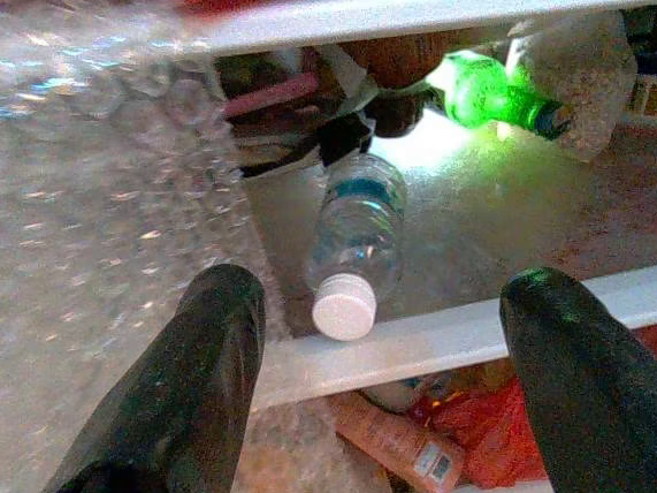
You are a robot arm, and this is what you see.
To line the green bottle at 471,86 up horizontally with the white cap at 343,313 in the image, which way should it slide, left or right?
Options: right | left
left
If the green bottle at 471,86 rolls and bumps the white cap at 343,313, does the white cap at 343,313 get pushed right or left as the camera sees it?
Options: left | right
left
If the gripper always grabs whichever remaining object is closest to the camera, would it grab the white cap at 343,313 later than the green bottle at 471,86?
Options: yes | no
no
